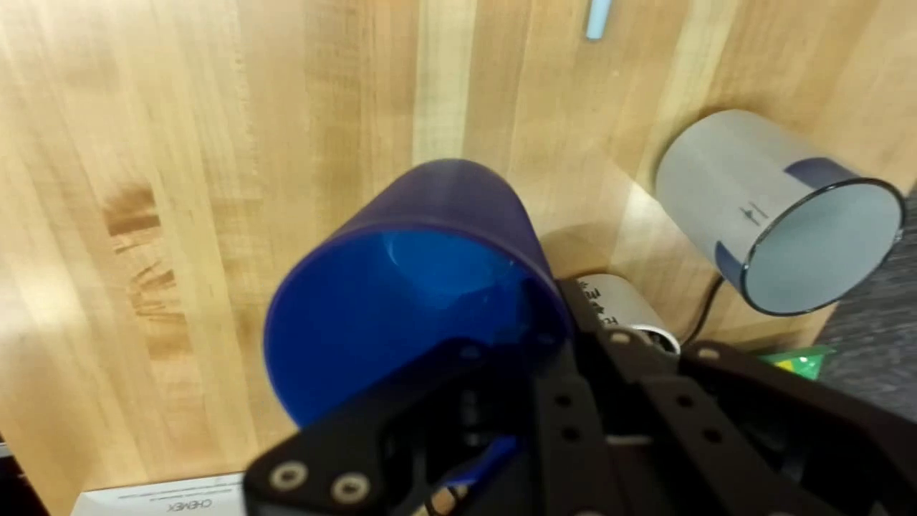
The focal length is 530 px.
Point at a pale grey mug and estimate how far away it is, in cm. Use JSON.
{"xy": [753, 186], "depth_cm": 23.7}
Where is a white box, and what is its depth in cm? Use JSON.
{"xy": [165, 494], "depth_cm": 40.7}
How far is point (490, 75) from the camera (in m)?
0.261
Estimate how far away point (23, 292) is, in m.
0.290
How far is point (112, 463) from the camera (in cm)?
38.2
